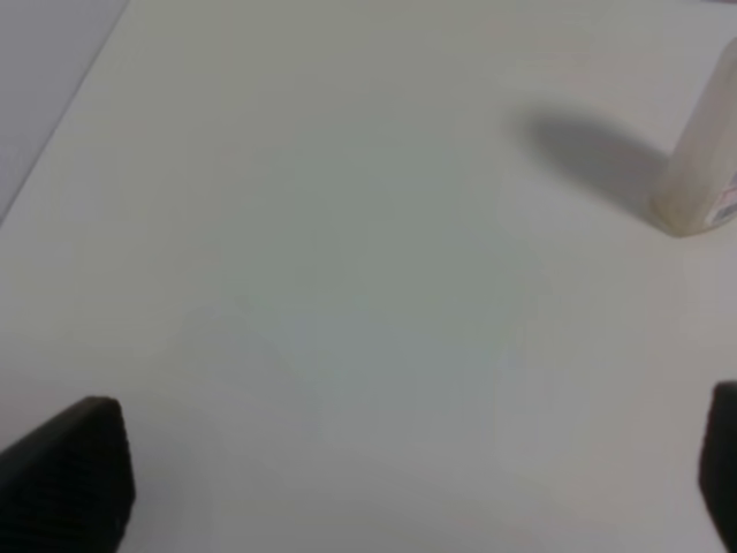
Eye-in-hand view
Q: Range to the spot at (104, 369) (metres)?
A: 0.386 metres.
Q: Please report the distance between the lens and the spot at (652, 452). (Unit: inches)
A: 14.1 inches.
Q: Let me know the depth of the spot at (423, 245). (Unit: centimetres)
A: 44.9 centimetres.
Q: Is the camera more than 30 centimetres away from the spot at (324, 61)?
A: Yes.
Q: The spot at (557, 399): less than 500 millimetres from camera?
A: Yes.
